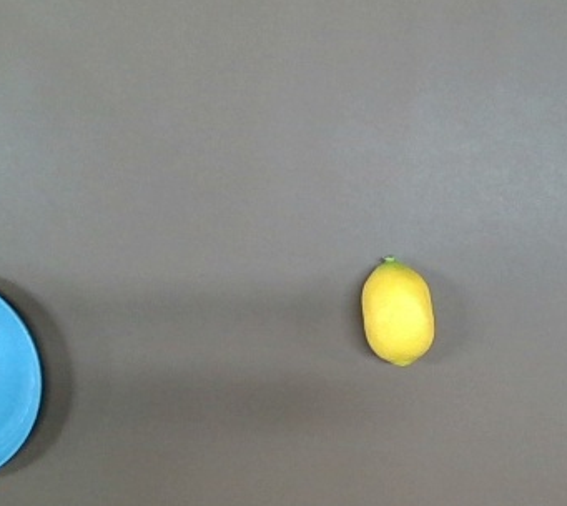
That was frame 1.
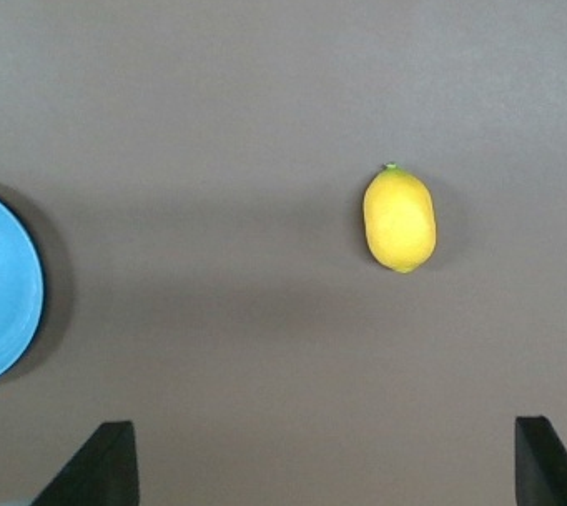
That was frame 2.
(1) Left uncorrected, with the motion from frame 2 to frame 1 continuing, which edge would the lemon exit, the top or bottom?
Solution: Bottom.
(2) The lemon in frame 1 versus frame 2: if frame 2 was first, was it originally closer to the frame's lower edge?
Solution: No.
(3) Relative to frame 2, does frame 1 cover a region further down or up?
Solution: Up.
